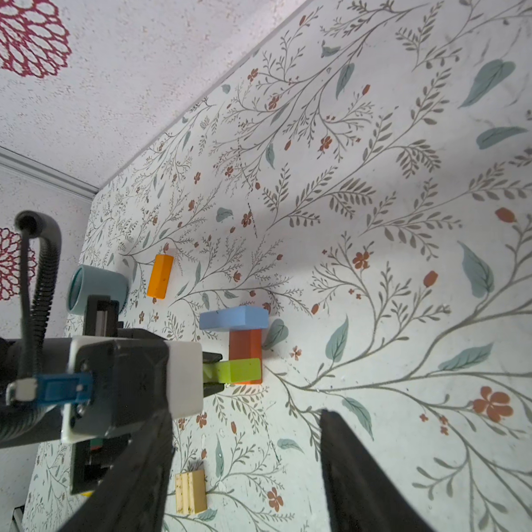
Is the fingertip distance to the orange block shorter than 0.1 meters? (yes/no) No
